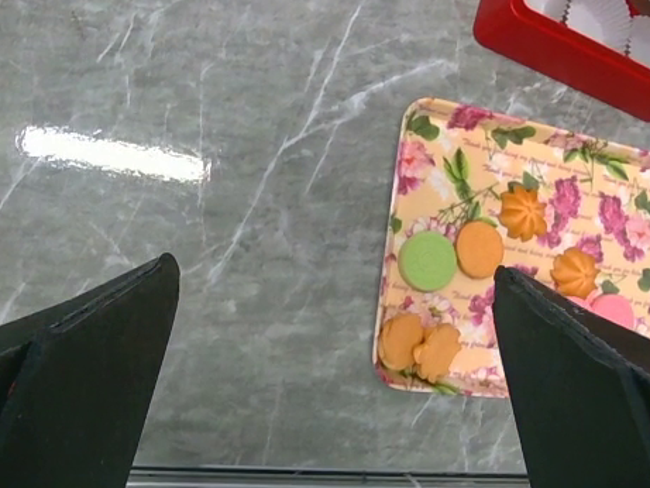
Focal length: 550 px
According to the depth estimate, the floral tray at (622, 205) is 47.3 cm from the camera.
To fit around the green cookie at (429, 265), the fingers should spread 4.5 cm.
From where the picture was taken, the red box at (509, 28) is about 41.1 cm away.
